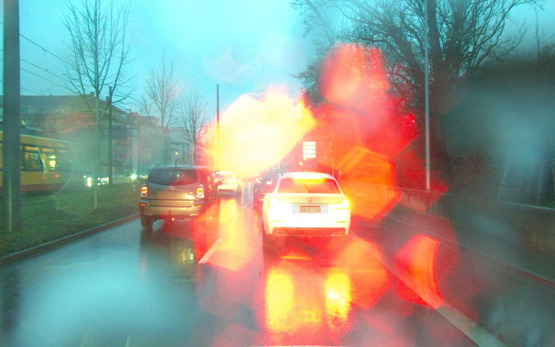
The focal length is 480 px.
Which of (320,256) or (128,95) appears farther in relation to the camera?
(128,95)

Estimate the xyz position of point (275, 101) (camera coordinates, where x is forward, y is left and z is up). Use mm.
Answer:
(67081, 326, 9520)

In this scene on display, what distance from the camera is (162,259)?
11522 millimetres

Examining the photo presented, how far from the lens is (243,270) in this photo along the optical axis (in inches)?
355

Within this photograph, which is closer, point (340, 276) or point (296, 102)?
point (340, 276)

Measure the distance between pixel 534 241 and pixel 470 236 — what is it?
256 centimetres

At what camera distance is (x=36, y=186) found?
2462cm

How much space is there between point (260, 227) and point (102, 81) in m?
9.27

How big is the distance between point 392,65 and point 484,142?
10.3 metres

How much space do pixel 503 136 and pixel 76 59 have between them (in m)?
12.9

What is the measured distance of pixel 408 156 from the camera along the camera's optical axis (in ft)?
68.9

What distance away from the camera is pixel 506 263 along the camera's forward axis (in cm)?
794

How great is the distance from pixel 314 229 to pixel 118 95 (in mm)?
9475

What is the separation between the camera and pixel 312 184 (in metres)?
9.25

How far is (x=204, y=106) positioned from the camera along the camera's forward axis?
35.4 metres

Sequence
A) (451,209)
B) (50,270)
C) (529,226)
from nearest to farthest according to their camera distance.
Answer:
(50,270) → (529,226) → (451,209)

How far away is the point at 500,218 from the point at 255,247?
5303mm

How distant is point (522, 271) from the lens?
7.51 m

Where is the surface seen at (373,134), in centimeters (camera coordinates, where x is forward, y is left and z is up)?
(2902, -582, 223)

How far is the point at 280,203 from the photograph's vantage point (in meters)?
9.21

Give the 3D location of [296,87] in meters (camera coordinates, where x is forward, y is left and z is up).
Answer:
(66.75, -2.60, 11.34)

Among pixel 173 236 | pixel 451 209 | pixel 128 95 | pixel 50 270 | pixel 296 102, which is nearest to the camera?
pixel 50 270

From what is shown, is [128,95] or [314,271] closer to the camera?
[314,271]
